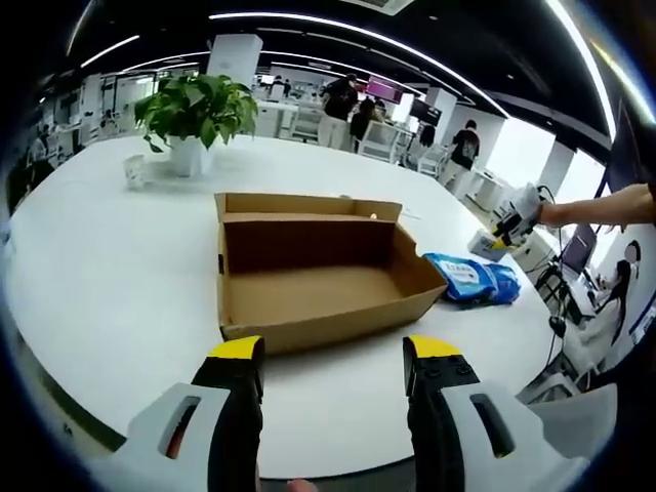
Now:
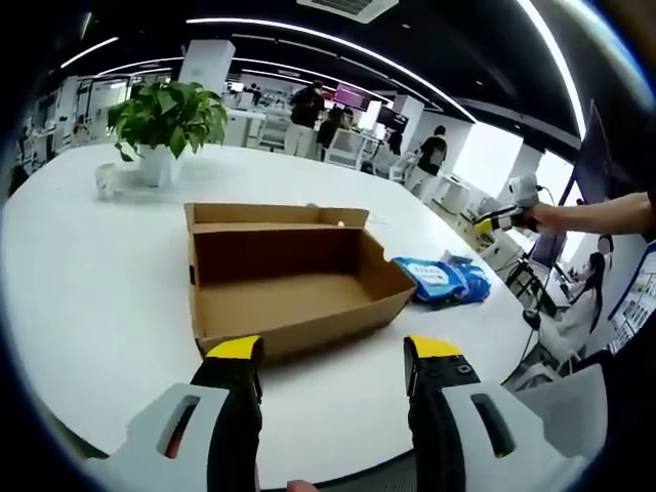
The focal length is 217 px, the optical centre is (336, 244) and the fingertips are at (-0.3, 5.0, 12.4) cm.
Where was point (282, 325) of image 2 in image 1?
[310, 317]
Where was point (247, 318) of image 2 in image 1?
[276, 308]
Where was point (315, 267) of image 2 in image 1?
[347, 259]
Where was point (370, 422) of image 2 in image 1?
[387, 421]
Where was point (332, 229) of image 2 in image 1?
[365, 221]
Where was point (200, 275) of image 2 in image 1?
[229, 264]
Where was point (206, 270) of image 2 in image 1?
[236, 259]
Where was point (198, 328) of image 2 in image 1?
[224, 317]
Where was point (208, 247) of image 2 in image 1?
[239, 236]
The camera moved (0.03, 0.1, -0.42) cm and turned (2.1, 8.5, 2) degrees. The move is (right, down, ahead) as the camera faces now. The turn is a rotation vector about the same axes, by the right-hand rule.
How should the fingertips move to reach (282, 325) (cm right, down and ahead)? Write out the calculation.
In image 1: (310, 317)
Lens distortion: small
Without the rotation = (310, 317) rotated by (-2.1, -8.5, -2) degrees = (279, 330)
Disparity in y = 330 − 325 = 5 px, too small to triangulate
Depth ≈ 27.6 cm
Right of the camera ≈ -7.3 cm
Down from the camera ≈ 11.1 cm
Offset = (right, down, depth) − fingertips = (-7.3, 11.1, 27.6) − (-0.3, 5.0, 12.4) = (-7.0, 6.1, 15.2) cm
Between the fingers? no
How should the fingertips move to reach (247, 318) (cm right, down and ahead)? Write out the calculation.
In image 1: (276, 308)
Lens distortion: small
Without the rotation = (276, 308) rotated by (-2.1, -8.5, -2) degrees = (241, 323)
Disparity in x = 241 − 247 = -6 px, too small to triangulate
Depth ≈ 26.4 cm
Right of the camera ≈ -12.0 cm
Down from the camera ≈ 10.0 cm
Offset = (right, down, depth) − fingertips = (-12.0, 10.0, 26.4) − (-0.3, 5.0, 12.4) = (-11.7, 5.0, 14.0) cm
Between the fingers? no
